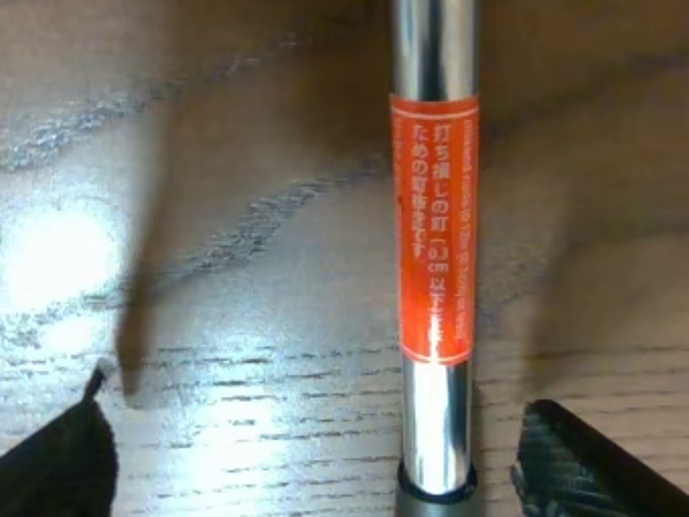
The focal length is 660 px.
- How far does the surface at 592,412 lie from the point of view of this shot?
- 11 cm
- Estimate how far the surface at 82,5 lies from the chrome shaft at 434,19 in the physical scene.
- 4 cm
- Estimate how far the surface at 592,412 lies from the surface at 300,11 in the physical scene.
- 8 cm
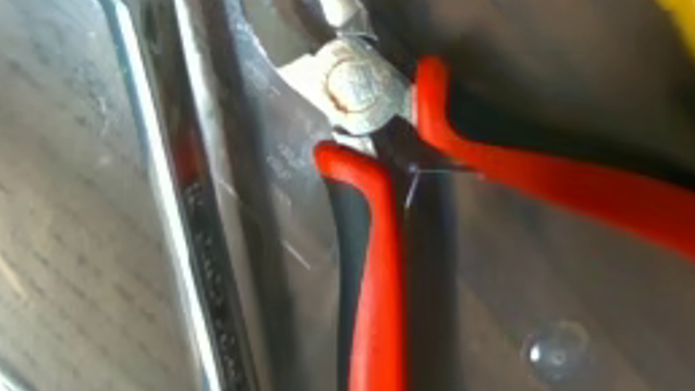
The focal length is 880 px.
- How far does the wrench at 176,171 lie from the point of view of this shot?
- 15 cm
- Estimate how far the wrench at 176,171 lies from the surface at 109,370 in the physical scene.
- 4 cm
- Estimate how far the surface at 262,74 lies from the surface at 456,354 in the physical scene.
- 6 cm
